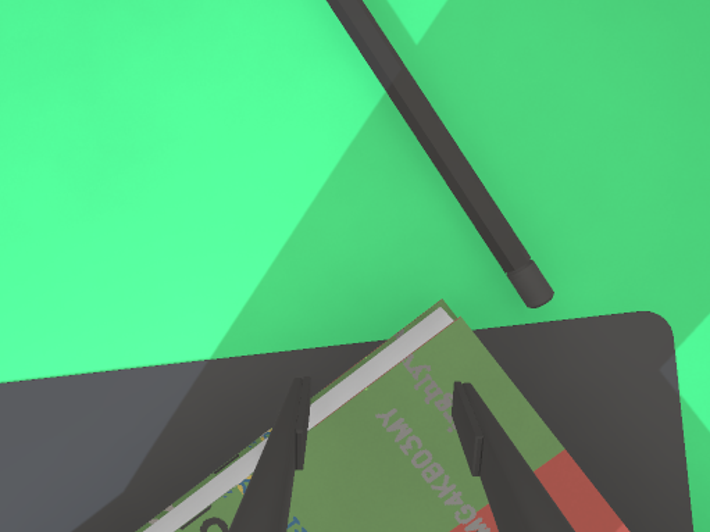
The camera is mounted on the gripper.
| the spot at <17, 77> distance from viewpoint | 172 millimeters |
| the pencil at <428, 128> distance from viewpoint | 163 millimeters |
| line length the spot at <153, 443> to the pencil at <428, 128> | 136 millimeters |
| the spot at <617, 134> or the spot at <393, 496> nearer camera | the spot at <393, 496> |
| the spot at <248, 165> depth from viewpoint | 173 millimeters |
